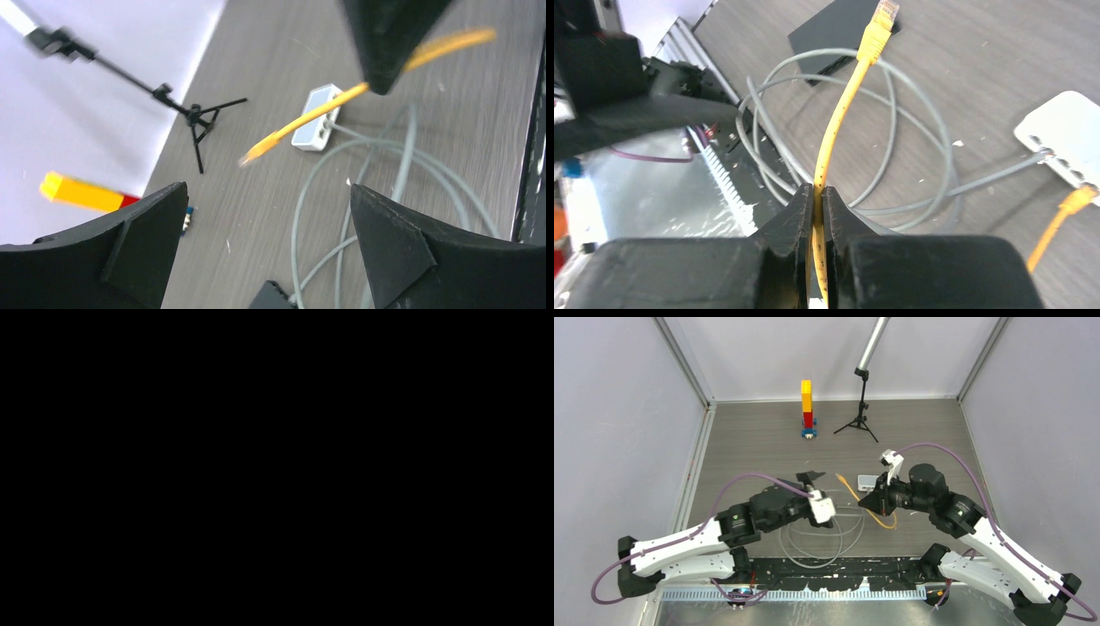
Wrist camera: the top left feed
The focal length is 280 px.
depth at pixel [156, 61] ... 707 mm.
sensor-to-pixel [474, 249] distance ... 58 mm.
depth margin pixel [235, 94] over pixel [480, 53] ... 260 mm.
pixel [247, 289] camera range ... 443 mm.
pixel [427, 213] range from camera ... 344 mm.
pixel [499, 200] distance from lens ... 309 mm.
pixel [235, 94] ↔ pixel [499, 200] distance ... 509 mm.
